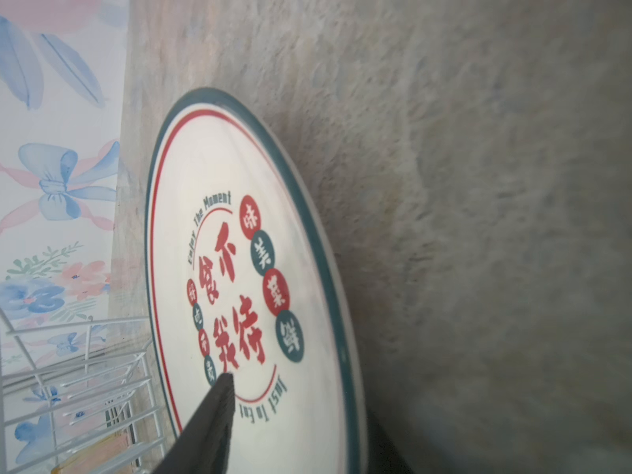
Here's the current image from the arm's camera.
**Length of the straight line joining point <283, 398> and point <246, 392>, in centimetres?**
Close to 3.2 cm.

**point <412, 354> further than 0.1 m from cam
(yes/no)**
no

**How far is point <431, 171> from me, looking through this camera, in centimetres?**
It's about 7.1 cm away.

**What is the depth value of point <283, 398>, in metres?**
That's 0.107 m.

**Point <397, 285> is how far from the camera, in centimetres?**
It's roughly 8.0 cm from the lens.

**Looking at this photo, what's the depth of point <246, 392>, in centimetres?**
12.8 cm.

